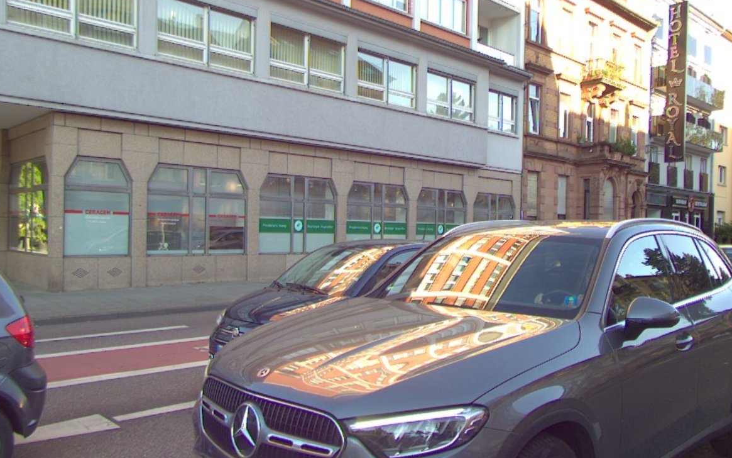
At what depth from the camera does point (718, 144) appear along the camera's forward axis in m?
41.8

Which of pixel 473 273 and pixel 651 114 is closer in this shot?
pixel 473 273

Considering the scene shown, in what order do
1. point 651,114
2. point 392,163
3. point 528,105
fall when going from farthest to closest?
point 651,114
point 528,105
point 392,163

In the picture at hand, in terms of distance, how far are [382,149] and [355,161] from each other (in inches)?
39.7

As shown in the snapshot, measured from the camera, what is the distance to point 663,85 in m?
37.1

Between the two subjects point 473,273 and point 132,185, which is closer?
point 473,273

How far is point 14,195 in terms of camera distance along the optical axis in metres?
16.9

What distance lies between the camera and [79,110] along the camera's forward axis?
14.1m

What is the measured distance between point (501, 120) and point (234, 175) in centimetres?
1315

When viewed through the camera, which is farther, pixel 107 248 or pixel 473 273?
pixel 107 248

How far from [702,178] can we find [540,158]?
20.1 metres

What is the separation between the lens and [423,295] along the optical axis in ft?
12.5

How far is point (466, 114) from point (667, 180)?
774 inches

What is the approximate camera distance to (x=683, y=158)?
40.0 metres

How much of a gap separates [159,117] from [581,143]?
2208 centimetres

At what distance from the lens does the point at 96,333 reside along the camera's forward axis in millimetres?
9593

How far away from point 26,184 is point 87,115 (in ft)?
9.58

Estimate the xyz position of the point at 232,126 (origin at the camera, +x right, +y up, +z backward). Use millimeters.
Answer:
(-3615, 2664, -16678)

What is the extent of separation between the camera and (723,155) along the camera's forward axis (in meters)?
45.0

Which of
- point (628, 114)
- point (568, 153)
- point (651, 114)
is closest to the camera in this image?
point (568, 153)

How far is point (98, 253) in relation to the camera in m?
14.6

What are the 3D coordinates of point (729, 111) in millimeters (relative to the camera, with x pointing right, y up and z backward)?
(25642, 7958, -45580)

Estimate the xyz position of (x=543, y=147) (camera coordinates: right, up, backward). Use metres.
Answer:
(7.92, 3.49, -28.38)
